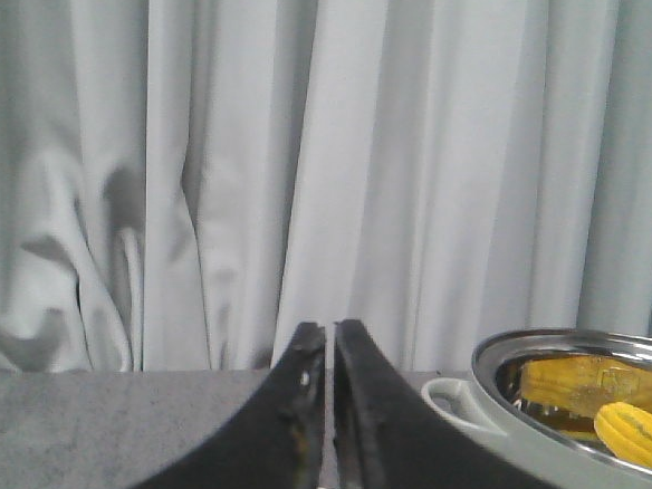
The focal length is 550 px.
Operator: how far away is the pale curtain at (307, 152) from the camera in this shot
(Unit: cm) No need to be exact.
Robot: roughly 63 cm
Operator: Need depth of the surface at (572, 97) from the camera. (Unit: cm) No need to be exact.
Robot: roughly 65 cm
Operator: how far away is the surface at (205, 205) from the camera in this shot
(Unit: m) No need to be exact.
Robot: roughly 0.66 m
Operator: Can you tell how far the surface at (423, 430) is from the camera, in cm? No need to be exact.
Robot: roughly 7 cm
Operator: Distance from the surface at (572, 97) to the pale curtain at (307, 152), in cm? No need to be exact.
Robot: roughly 32 cm
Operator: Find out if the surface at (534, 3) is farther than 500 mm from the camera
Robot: yes
